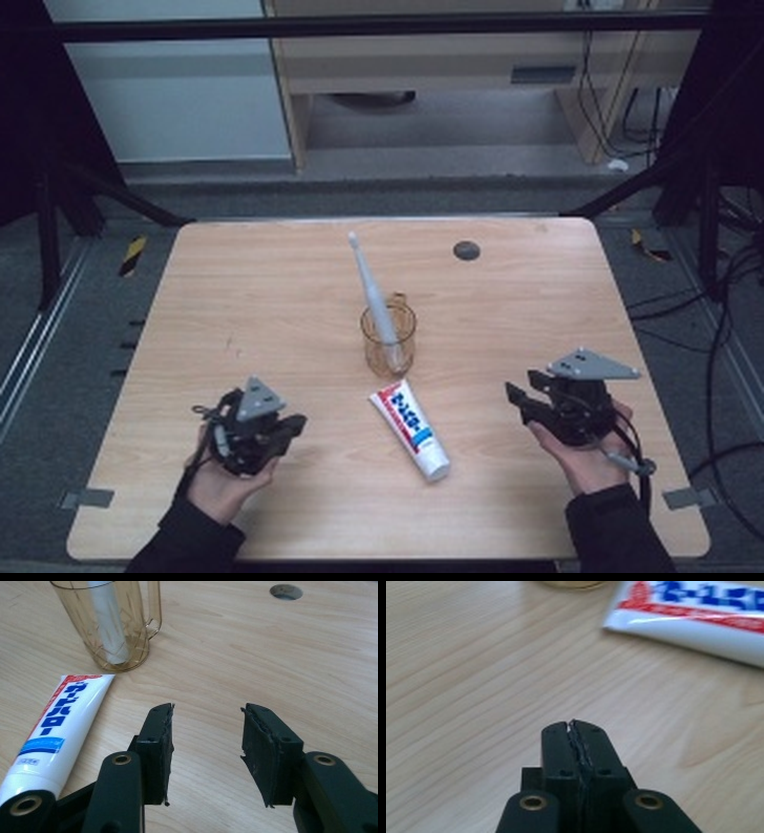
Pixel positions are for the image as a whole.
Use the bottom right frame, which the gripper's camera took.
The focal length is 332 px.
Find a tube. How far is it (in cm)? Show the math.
Position in the image: (738, 620)
Opposite edges: (729, 658), (743, 584)
Apparent size = √((743 - 729)² + (658 - 584)²) = 75 px
True size ≈ 4.2 cm
Distance = focal length × true size / apparent size = 332 × 4.2 / 75 = 18.6 cm
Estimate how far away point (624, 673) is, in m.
0.190
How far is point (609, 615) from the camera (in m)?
0.211
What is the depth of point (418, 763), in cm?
16.4
